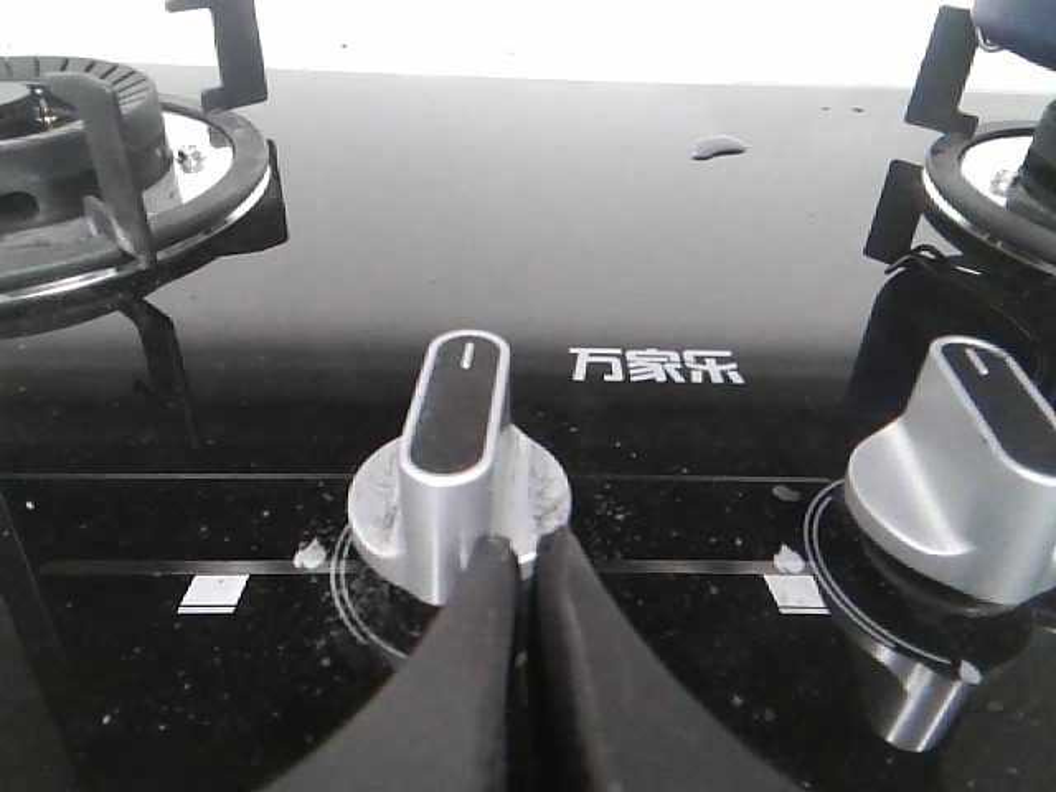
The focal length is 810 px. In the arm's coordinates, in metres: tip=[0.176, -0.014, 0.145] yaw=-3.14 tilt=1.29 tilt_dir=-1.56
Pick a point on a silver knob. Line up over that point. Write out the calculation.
Silver knob: at (456, 471)
Going straight down, the gripper lands at: (520, 739)
Gap right in the image ~ -0.011 m
Gap up in the image ~ 0.021 m
Image right, in the arm's axes = (cos(yaw), sin(yaw)) = (cos(-3.14), sin(-3.14)) = (-1.000, -0.002)
Image up, in the arm's axes = (-sin(yaw), cos(yaw)) = (0.002, -1.000)
Move = gap right * image right + gap up * image up = -0.011 * (-1.000, -0.002) + 0.021 * (0.002, -1.000) = (0.011, -0.021) m
New position = tip + move = (0.176, -0.014) + (0.011, -0.021) = (0.187, -0.035) m
Length of the move = sqrt(0.011**2 + (-0.021)**2) = 0.024 m
Lined up before the move (within 0.02 m)? 0.024 >= 0.02, so no
